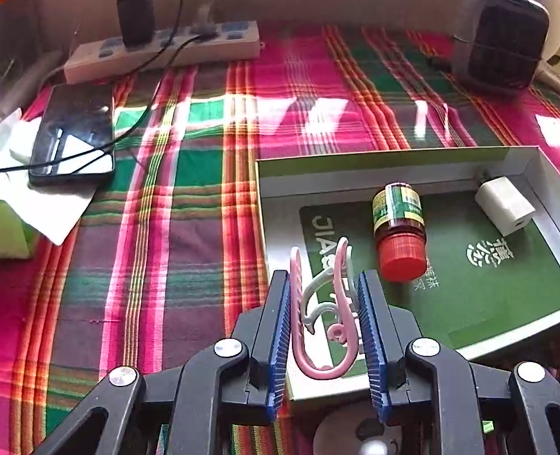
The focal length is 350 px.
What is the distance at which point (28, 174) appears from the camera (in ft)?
0.715

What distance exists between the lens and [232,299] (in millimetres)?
197

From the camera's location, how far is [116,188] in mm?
249

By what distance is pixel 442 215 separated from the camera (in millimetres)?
233

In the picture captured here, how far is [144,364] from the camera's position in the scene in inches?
6.79

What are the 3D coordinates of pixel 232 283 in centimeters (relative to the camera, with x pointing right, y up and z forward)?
(-2.8, -3.3, 20.4)

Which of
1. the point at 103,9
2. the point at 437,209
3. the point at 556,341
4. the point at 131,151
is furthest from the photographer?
the point at 103,9

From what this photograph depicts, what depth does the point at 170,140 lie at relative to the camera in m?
0.284

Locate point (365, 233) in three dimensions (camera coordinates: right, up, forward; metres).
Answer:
(0.055, -0.004, 0.223)

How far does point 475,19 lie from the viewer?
29.2cm

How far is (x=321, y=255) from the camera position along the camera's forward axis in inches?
8.39

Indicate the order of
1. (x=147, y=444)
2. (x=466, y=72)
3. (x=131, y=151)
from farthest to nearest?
(x=466, y=72), (x=131, y=151), (x=147, y=444)

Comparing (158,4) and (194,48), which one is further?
(158,4)

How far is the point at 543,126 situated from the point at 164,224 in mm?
419

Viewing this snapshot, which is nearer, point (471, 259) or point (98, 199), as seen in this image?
point (471, 259)

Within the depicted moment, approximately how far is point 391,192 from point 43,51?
60.1 centimetres

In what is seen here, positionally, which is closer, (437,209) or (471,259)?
(471,259)

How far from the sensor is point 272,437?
0.150m

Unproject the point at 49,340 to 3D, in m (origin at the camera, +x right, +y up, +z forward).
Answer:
(-0.145, -0.073, 0.175)

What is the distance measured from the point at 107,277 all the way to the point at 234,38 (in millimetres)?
303

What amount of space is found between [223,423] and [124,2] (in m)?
0.426

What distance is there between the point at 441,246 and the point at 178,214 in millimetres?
179

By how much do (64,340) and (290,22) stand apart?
490 millimetres
